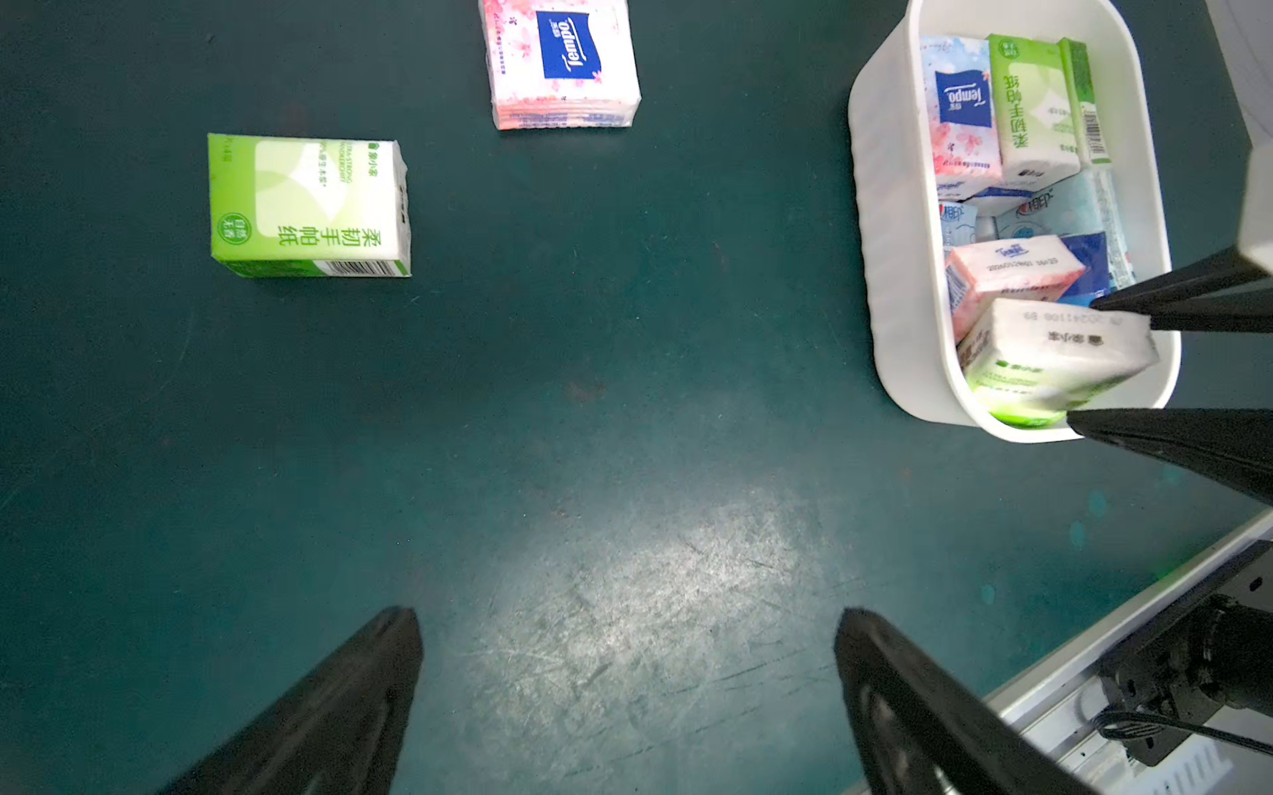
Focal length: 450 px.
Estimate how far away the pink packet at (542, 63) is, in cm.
21.9
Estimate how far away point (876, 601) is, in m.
0.267
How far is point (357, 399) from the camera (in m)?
0.211
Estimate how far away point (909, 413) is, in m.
0.268
